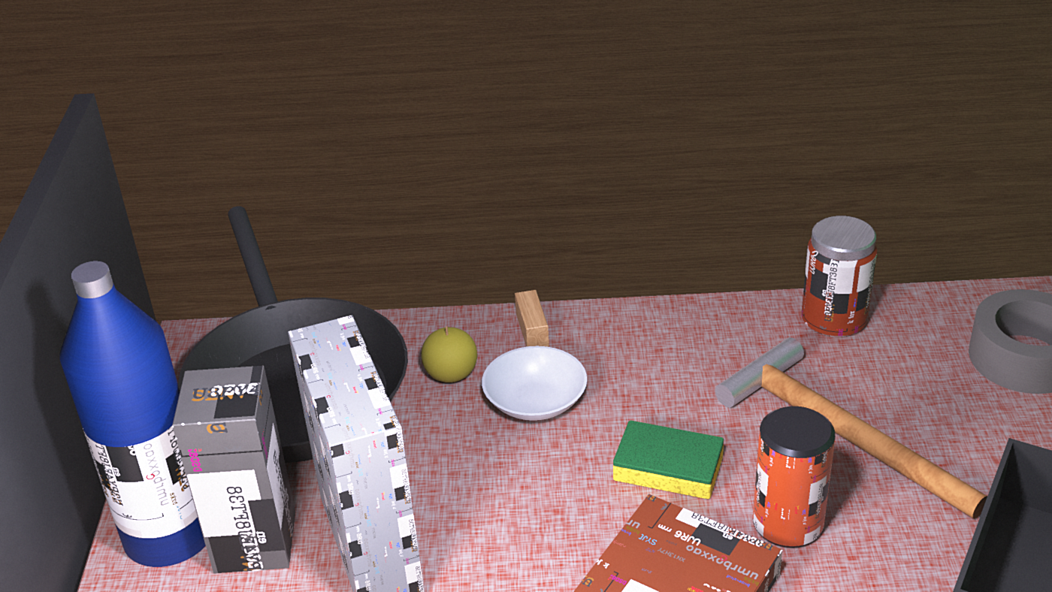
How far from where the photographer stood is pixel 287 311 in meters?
1.501

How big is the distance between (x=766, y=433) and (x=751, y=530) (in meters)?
0.122

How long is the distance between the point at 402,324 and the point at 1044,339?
70.6 centimetres

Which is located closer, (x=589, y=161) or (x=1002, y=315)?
(x=1002, y=315)

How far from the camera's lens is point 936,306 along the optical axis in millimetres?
1510

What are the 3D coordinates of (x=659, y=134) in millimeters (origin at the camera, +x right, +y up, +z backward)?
(330, 401, -3330)

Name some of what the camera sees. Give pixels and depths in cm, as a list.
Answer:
- box (235, 468): 116.6 cm
- jar (838, 276): 141.9 cm

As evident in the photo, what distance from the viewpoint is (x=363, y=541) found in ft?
3.747

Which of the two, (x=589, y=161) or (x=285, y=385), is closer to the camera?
(x=285, y=385)

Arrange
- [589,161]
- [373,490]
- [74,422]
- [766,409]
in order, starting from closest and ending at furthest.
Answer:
1. [373,490]
2. [74,422]
3. [766,409]
4. [589,161]

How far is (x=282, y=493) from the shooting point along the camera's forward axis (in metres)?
1.241

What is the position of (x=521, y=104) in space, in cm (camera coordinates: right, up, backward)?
(-1.3, 49.5, -347.8)

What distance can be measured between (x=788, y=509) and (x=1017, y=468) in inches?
8.83

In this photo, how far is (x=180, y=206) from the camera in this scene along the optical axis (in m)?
3.168

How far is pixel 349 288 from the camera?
288.3 cm

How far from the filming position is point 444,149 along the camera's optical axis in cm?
332.0

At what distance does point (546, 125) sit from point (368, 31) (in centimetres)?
76.5

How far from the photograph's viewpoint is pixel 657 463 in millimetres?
1296
